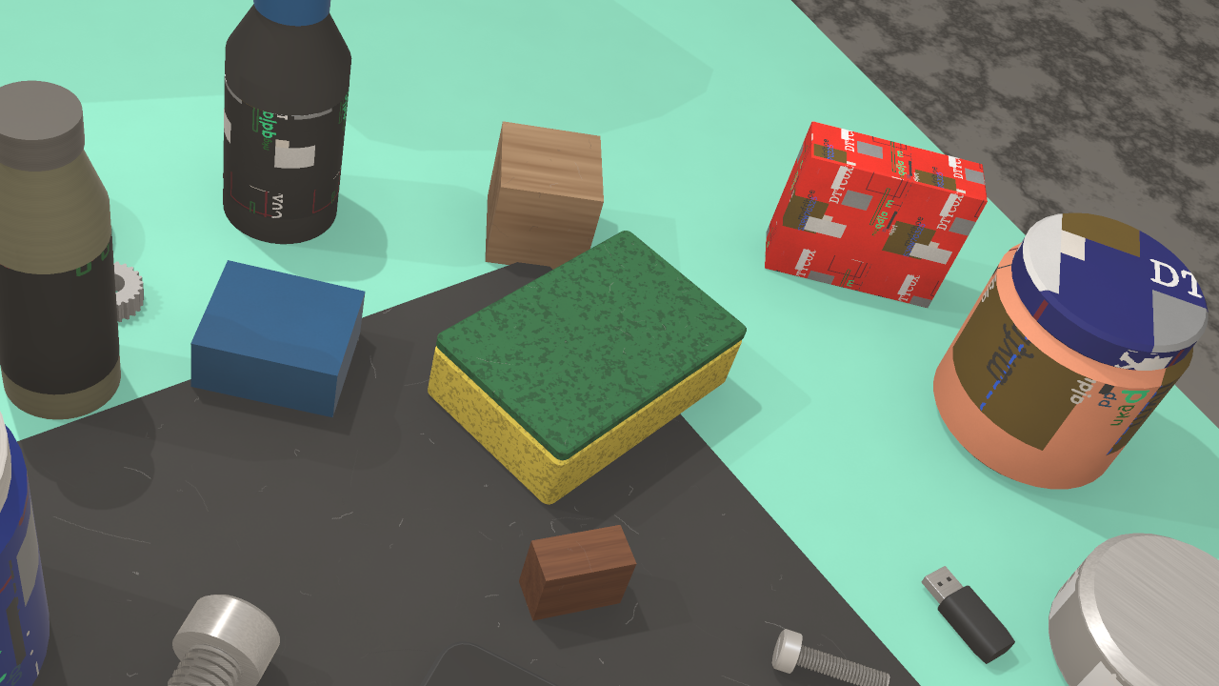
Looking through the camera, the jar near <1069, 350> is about 0.544 m away.
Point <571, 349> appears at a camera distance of 0.542 m.
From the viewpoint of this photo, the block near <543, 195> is 0.592 m away.
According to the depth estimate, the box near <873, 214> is 0.627 m from the camera.
